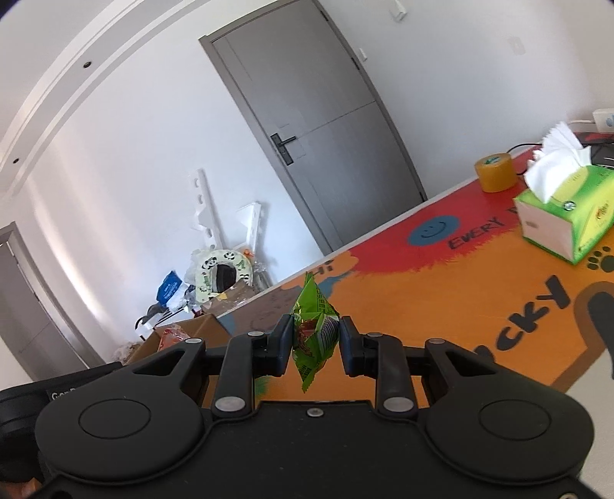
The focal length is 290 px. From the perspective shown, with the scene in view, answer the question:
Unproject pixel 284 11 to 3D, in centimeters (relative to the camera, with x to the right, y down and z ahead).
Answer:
(-22.0, -168.2, 145.5)

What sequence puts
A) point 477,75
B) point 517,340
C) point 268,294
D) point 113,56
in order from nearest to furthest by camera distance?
point 517,340, point 268,294, point 477,75, point 113,56

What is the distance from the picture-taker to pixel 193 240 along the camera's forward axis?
193.4 cm

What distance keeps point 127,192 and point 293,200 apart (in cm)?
125.8

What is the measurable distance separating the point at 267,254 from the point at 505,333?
1.879 meters

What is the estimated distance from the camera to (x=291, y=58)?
159.2 cm

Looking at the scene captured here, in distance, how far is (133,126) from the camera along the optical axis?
5.315ft

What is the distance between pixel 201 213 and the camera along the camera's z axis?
5.857ft

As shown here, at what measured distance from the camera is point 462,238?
377mm

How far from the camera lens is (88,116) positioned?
1.524 metres

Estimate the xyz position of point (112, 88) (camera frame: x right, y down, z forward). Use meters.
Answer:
(-1.541, -1.257, 1.487)

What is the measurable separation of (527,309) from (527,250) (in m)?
0.098

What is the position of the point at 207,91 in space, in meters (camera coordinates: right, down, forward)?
(-0.731, -1.094, 1.614)

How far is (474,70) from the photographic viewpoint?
73.1cm

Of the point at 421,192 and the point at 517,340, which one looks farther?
the point at 421,192

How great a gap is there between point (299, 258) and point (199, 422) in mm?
2002

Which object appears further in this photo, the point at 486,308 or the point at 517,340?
the point at 486,308

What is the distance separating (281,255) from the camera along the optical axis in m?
2.029

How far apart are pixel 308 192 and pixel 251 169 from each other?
0.411 metres

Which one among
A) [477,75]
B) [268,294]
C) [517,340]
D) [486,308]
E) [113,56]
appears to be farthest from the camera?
[113,56]

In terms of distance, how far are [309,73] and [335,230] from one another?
43.63 inches

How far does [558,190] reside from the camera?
0.713ft

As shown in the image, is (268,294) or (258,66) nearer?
(268,294)
